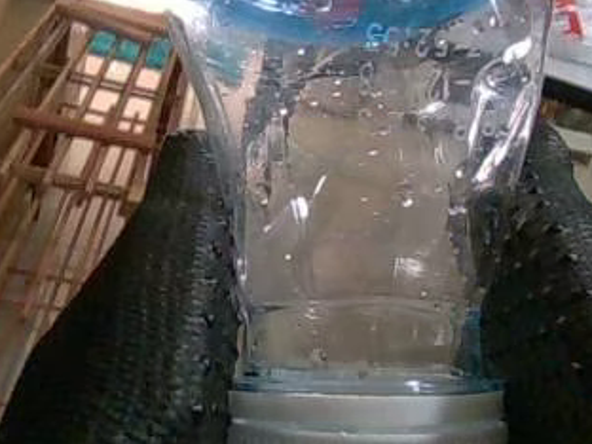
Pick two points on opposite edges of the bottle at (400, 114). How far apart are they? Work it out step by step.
True size ≈ 3.7 cm
Opposite edges: (205, 114), (534, 114)
Size in pixels = 534 − 205 = 329 px
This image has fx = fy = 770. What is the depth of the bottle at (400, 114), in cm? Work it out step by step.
Depth = focal length × true size / size in pixels = 770 × 3.7 / 329 = 8.7 cm
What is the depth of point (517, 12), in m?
0.086
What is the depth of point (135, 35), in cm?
118.1
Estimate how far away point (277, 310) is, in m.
0.078
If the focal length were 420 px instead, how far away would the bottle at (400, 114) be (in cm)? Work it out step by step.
Depth = focal length × true size / size in pixels = 420 × 3.7 / 329 = 4.7 cm
